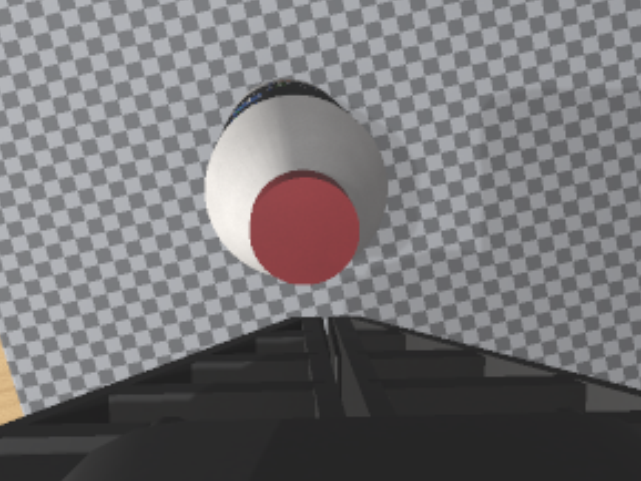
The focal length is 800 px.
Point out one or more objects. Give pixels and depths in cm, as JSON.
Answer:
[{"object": "bottle", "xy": [296, 205], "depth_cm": 21.5}]

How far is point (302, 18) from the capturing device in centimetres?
39.3

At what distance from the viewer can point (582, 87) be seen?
16.21 inches

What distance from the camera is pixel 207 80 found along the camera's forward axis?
1.305 feet

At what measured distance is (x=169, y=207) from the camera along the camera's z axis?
0.41 m

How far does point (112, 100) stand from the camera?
39.7 centimetres

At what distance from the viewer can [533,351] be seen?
44.6 centimetres

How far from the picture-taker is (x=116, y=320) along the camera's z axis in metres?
0.43

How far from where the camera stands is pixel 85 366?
431mm
